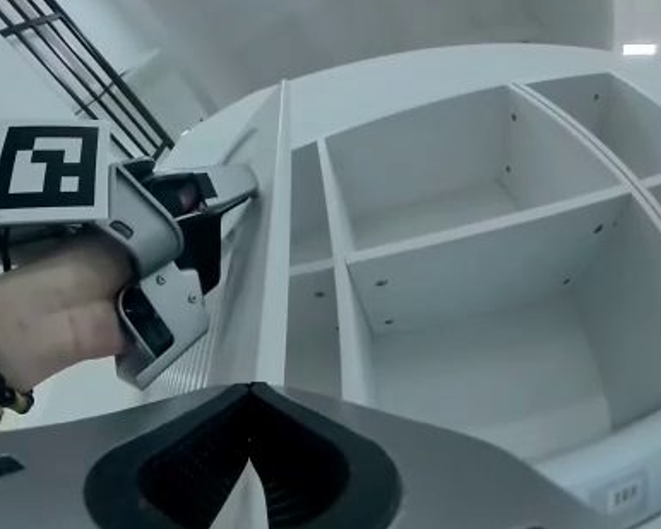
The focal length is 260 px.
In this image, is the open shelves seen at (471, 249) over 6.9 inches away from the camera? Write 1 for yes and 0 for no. 1
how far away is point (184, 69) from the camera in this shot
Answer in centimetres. About 239.6 centimetres.
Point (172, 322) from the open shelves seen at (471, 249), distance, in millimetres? roughly 313 millimetres
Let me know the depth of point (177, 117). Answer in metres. Estimated at 3.686 metres.
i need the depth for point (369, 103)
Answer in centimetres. Close to 106.4 centimetres.
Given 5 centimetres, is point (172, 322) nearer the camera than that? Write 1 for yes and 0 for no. 0
